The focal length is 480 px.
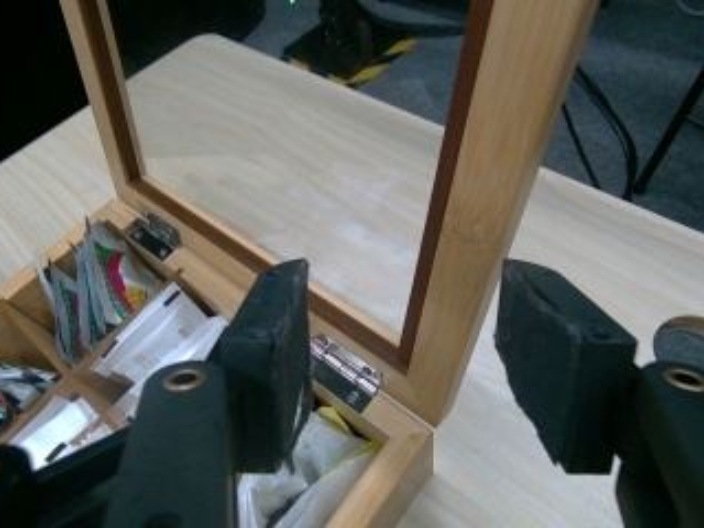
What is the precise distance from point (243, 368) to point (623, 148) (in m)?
1.348

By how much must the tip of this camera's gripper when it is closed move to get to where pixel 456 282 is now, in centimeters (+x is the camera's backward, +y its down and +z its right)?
(-3.1, -0.3, 2.0)

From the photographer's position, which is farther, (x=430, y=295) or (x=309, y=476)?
(x=309, y=476)

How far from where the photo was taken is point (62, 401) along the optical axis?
0.223 metres

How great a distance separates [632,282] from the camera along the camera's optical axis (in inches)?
11.42

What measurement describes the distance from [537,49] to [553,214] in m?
0.252

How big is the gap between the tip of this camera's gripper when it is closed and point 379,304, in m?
0.083

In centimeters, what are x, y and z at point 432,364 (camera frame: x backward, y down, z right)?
(-17.0, 3.6, 2.9)

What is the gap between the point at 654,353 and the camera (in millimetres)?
265

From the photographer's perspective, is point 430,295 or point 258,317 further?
point 430,295

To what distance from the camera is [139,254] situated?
28.0 cm

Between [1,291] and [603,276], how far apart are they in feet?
1.143

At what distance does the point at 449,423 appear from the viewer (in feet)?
0.846

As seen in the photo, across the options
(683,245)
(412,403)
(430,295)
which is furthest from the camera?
(683,245)

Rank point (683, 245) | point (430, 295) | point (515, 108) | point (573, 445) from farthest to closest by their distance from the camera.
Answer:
point (683, 245) → point (430, 295) → point (515, 108) → point (573, 445)

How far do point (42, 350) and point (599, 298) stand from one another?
30.5 cm

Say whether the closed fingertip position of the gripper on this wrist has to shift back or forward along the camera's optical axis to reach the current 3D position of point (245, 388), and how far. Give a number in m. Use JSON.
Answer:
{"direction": "back", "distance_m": 0.040}

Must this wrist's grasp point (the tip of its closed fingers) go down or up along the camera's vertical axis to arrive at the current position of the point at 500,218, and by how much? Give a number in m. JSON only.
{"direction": "up", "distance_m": 0.020}

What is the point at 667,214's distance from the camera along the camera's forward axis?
1.053 meters

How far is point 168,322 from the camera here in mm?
242

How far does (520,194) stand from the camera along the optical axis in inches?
4.67

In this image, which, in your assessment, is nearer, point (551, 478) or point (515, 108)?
point (515, 108)

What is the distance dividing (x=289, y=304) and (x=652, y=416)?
56mm

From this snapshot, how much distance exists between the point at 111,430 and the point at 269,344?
0.179 metres

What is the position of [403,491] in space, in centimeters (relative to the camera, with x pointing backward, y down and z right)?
(-19.8, 9.5, 2.2)

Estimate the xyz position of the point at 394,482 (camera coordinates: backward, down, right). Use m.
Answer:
(-0.176, 0.081, 0.016)

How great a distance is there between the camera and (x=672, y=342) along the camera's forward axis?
0.268 m
